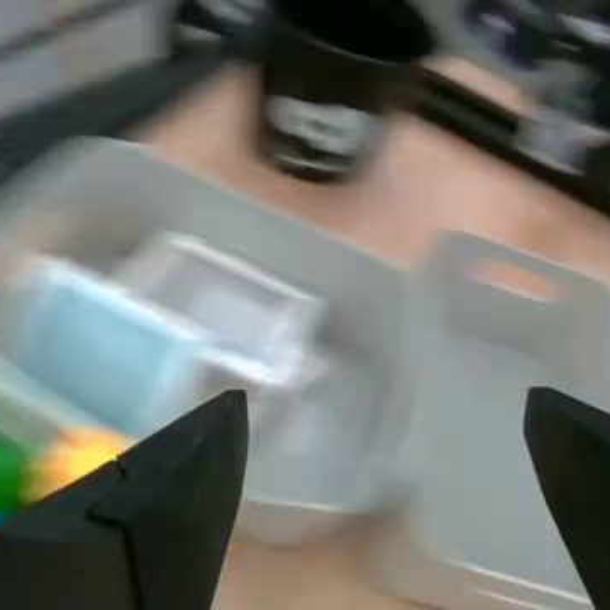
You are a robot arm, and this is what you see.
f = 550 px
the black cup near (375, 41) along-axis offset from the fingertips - 39.3 centimeters
